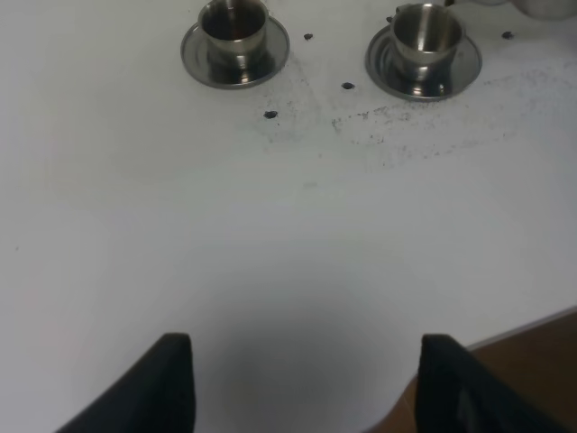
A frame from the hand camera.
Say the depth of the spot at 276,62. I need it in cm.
48.2 centimeters
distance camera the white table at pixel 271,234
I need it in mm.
399 millimeters
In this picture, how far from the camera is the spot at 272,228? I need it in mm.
402 millimeters
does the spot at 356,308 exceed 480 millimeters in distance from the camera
No
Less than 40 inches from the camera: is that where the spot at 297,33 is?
Yes
